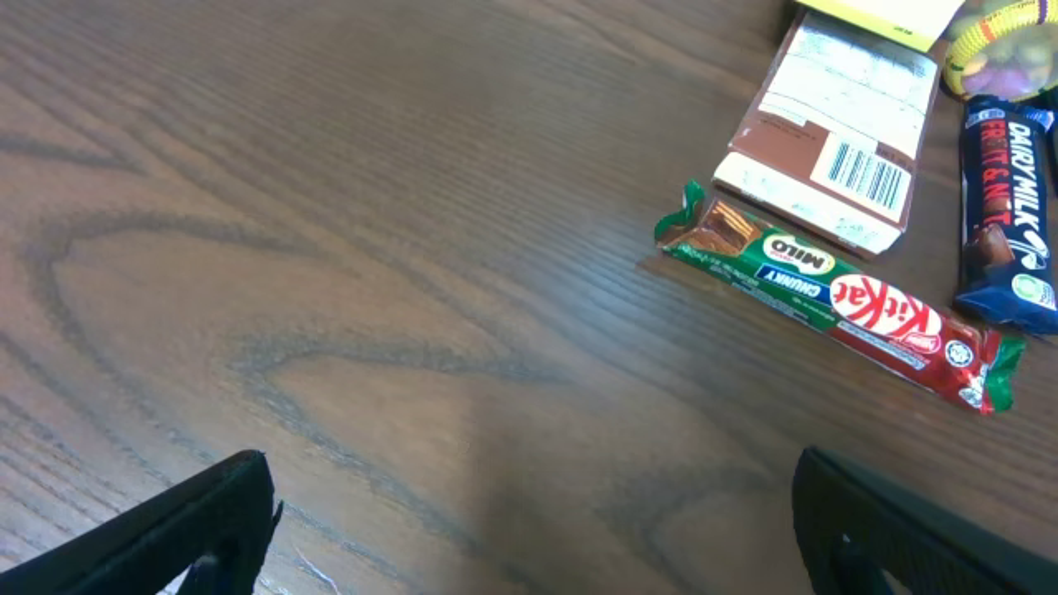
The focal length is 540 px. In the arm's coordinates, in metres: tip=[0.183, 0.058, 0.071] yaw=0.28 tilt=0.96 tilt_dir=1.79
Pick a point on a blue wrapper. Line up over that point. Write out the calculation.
Blue wrapper: pixel (1009, 286)
Spot straight below the gripper: (499, 540)
Offset right in the picture ≈ 0.195 m
Offset up in the picture ≈ 0.092 m
Picture right, in the arm's axes = (cos(yaw), sin(yaw)) = (cos(0.28), sin(0.28)) = (0.961, 0.276)
Picture up, in the arm's axes = (-sin(yaw), cos(yaw)) = (-0.276, 0.961)
Move = offset right × picture right + offset up × picture up = 0.195 × (0.961, 0.276) + 0.092 × (-0.276, 0.961) = (0.162, 0.142) m
Target = tip + move = (0.183, 0.058) + (0.162, 0.142) = (0.345, 0.200) m
Length of the move = √(0.162² + 0.142²) = 0.215 m
Lined up already (within 0.02 m)? 0.215 ≥ 0.02, so no
